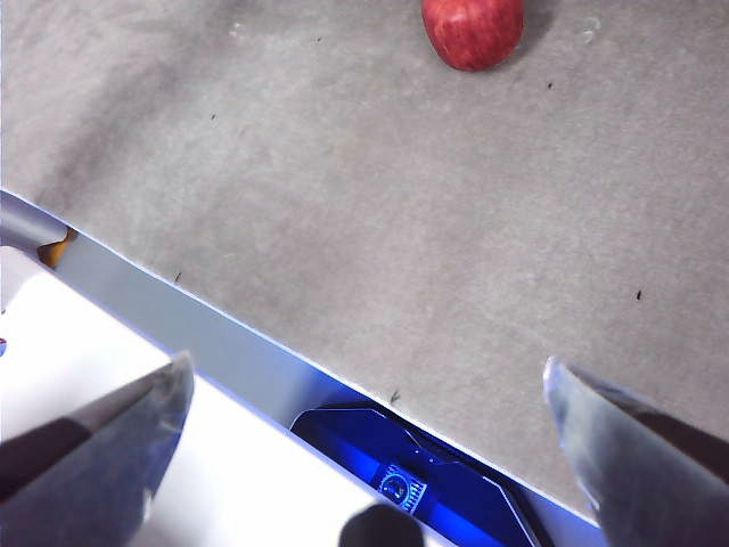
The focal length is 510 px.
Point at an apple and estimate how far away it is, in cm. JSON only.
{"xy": [472, 30], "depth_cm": 35.2}
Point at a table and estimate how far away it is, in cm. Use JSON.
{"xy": [341, 205], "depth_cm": 40.6}
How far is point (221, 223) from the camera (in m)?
0.442
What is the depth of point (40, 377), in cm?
45.2
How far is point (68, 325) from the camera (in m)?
0.462
